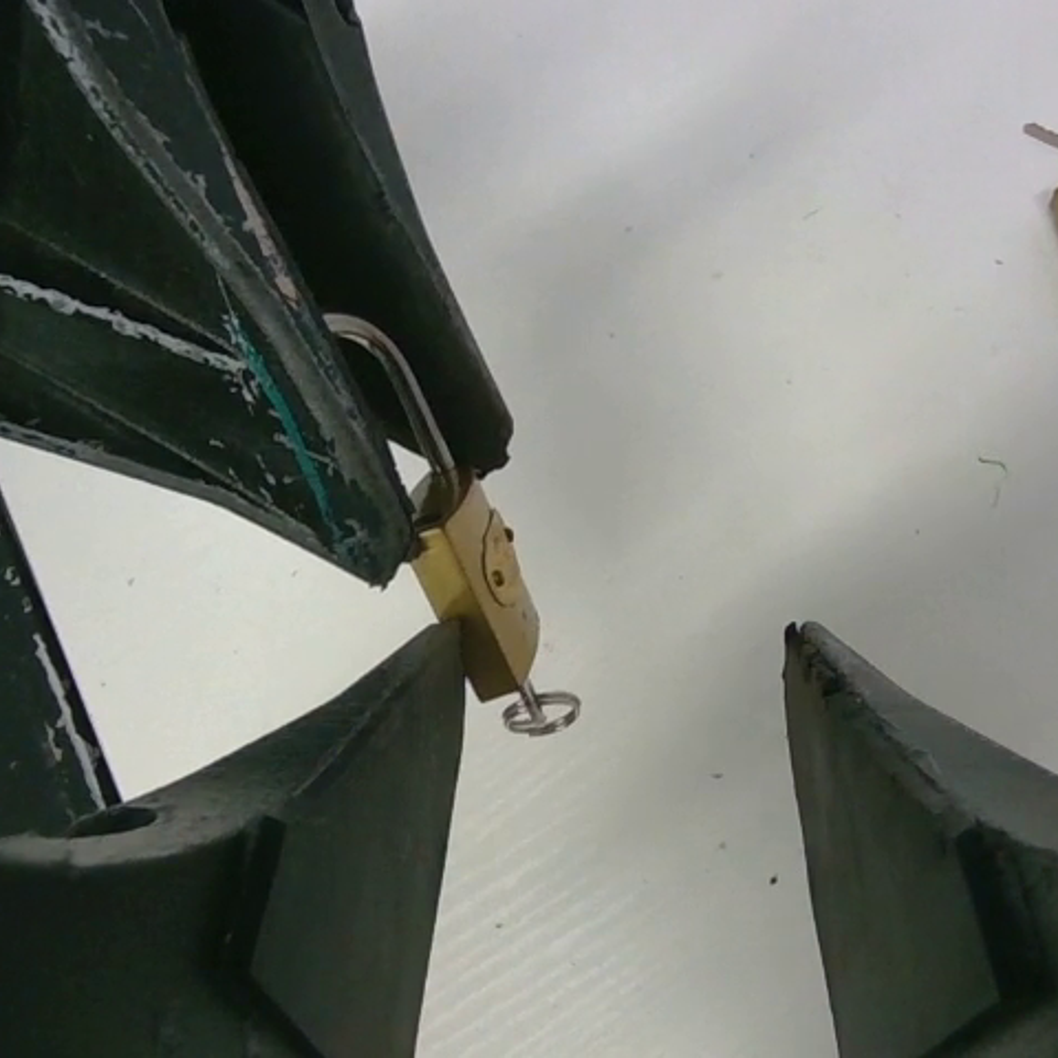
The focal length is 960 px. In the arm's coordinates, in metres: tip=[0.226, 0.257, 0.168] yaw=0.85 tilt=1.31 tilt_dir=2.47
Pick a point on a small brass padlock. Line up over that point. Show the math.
Small brass padlock: at (463, 563)
Where the gripper would land: (711, 793)
Gap right in the picture ≈ -0.025 m
Gap up in the picture ≈ 0.012 m
Picture right, in the arm's axes = (cos(yaw), sin(yaw)) = (cos(0.85), sin(0.85)) = (0.660, 0.751)
Picture up, in the arm's axes = (-sin(yaw), cos(yaw)) = (-0.751, 0.660)
Move = gap right * picture right + gap up * picture up = -0.025 * (0.660, 0.751) + 0.012 * (-0.751, 0.660) = (-0.026, -0.011) m
Goal = tip + move = (0.226, 0.257) + (-0.026, -0.011) = (0.200, 0.246) m
Length of the move = sqrt((-0.026)^2 + (-0.011)^2) = 0.028 m
Lined up to begin with (within 0.02 m)? 0.028 >= 0.02, so no
